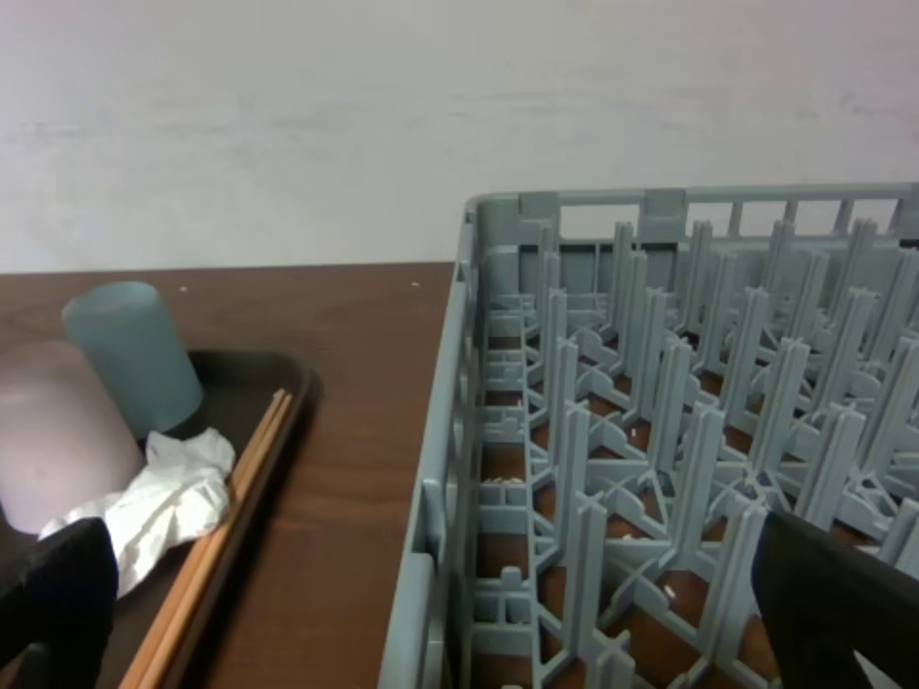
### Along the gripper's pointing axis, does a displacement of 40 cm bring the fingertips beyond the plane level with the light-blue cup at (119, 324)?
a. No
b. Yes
b. Yes

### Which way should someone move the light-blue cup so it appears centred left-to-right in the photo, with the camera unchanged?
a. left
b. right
b. right

